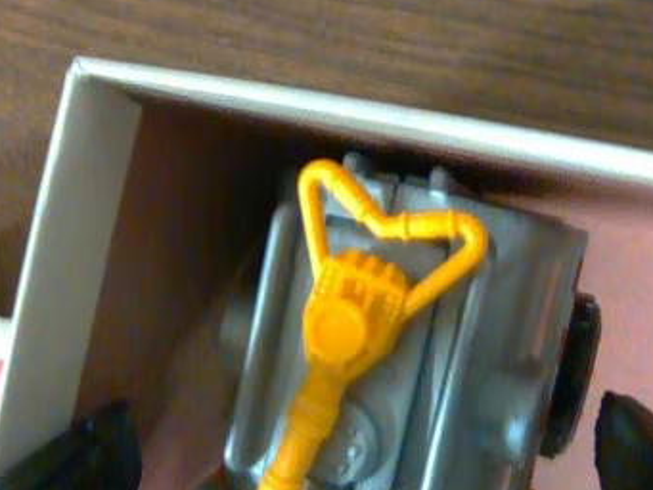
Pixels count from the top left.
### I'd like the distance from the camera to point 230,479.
94 millimetres

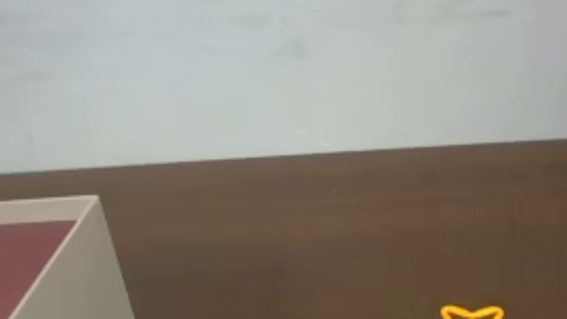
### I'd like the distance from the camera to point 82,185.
636 millimetres

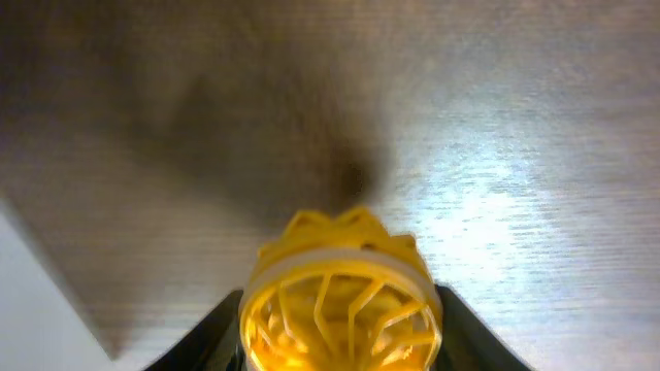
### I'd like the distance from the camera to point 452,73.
93 millimetres

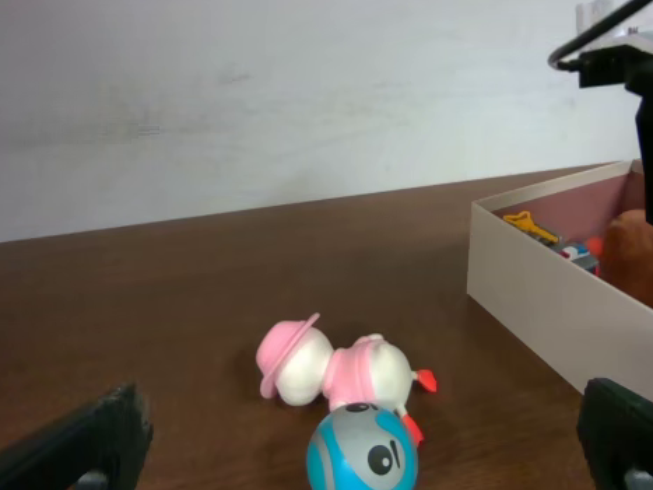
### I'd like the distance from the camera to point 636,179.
389 millimetres

